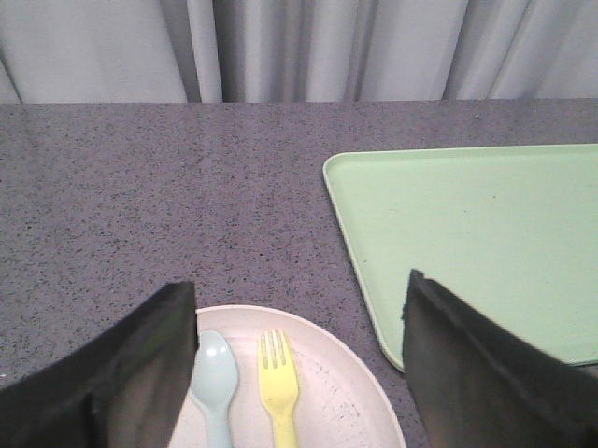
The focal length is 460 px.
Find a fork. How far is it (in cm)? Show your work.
Position in the image: (278, 386)
Opposite edges: (260, 390), (298, 388)
Span in the image = √((298 - 260)² + (390 - 388)²) = 38 px
Physical span ≈ 2.6 cm
Depth = focal length · physical span / span in the image = 460 · 2.6 / 38 = 31.5 cm
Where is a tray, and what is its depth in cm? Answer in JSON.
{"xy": [497, 223], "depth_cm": 44.0}
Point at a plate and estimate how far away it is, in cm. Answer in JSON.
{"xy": [343, 410], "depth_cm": 29.6}
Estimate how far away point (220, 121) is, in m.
0.560
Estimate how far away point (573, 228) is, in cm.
44.3
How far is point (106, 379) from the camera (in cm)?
7.1
